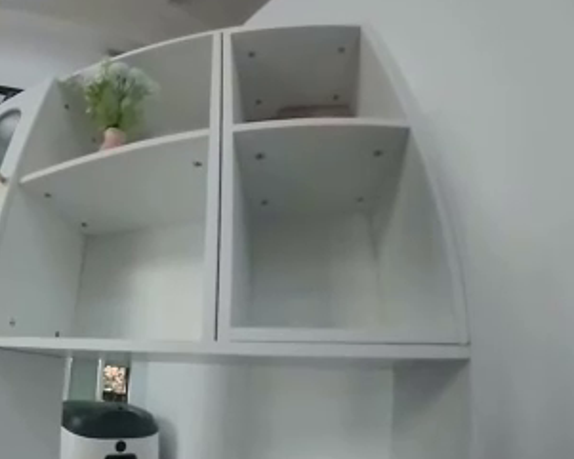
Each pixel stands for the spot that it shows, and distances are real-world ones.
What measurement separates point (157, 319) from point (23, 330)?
10.67 inches

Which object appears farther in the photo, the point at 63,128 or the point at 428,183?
the point at 63,128

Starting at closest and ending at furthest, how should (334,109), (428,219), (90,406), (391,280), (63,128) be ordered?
(428,219) → (391,280) → (63,128) → (334,109) → (90,406)

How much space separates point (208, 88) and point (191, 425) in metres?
1.257

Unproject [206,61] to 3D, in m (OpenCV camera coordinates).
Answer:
(-0.151, -0.379, 0.626)

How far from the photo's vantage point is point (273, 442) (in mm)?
686

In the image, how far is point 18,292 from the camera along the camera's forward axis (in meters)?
0.369

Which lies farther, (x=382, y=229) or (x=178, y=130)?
(x=178, y=130)

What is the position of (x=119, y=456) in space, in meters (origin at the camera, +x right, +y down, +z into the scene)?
(-0.651, 0.907, 0.781)

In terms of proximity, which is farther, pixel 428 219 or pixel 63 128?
pixel 63 128

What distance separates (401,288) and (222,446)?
34.54 inches

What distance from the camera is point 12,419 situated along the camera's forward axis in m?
0.267

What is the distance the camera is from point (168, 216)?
59.9cm

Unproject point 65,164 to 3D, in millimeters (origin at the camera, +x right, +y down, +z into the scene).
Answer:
(-369, -142, 426)

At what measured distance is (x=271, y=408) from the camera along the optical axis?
29.57 inches

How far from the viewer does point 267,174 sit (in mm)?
521

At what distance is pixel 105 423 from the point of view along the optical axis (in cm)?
82.3

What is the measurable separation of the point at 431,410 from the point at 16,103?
104.0 centimetres

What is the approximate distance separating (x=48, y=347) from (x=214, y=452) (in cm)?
89.4

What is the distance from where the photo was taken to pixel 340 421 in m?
0.583

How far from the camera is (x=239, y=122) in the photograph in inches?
21.17

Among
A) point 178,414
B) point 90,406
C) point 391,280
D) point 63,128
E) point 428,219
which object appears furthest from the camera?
point 178,414

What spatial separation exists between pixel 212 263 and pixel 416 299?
29.3cm
